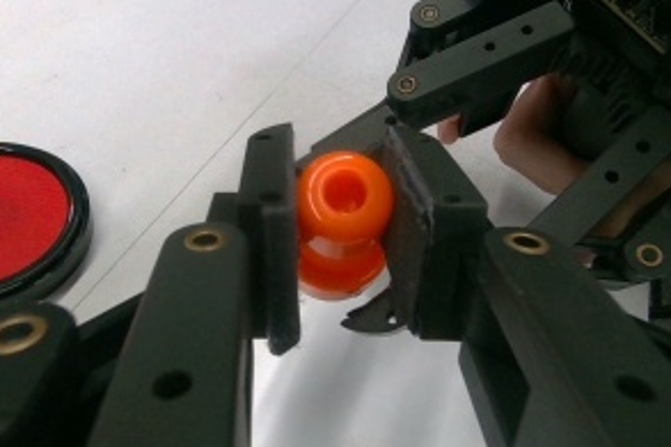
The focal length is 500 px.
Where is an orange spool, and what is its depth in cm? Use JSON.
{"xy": [346, 200], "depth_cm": 10.6}
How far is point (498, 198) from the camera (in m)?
0.239
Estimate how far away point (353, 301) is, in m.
0.189
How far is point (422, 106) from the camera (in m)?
0.137
